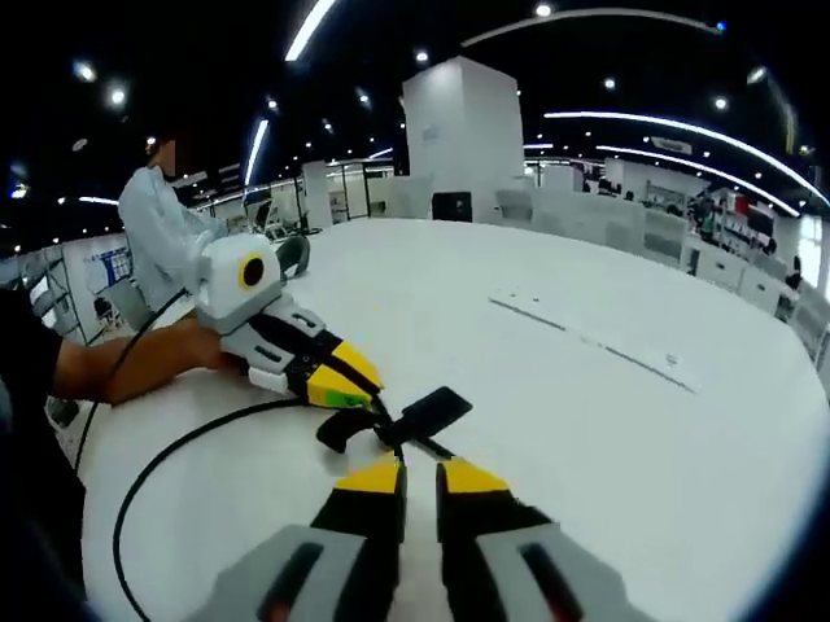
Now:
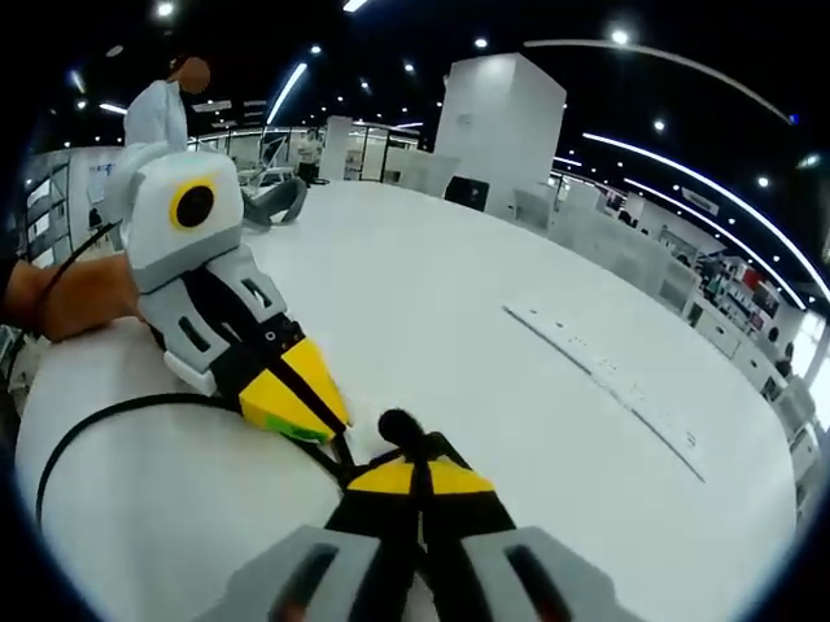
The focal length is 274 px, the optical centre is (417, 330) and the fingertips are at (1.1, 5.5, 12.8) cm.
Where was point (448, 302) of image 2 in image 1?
[444, 303]
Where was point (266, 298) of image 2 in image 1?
[311, 323]
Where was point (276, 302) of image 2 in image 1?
[318, 324]
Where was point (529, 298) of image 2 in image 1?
[511, 285]
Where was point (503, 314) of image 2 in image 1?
[490, 304]
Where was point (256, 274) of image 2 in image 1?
[299, 309]
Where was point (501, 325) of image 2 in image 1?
[487, 311]
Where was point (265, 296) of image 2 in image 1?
[309, 321]
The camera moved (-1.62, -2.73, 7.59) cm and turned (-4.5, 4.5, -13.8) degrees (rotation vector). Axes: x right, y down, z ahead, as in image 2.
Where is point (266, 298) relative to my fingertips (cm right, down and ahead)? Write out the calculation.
Same point in image 1: (311, 323)
Lens distortion: too large to triangulate
Estimated depth ≈ 13.6 cm
Right of the camera ≈ -8.4 cm
Down from the camera ≈ -1.8 cm
From the fingertips = (right, down, depth) - fingertips = (-8.4, -1.8, 13.6) - (1.1, 5.5, 12.8) = (-9.5, -7.3, 0.8) cm
If I closed now, would that point be between the fingertips? no
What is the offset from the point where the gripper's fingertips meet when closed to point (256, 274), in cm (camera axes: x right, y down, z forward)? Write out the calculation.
Same point in image 1: (299, 309)
Lens distortion: too large to triangulate
Estimated depth ≈ 14.0 cm
Right of the camera ≈ -9.6 cm
Down from the camera ≈ -3.3 cm
From the fingertips = (right, down, depth) - fingertips = (-9.6, -3.3, 14.0) - (1.1, 5.5, 12.8) = (-10.7, -8.8, 1.2) cm
If I closed now, would that point be between the fingertips? no
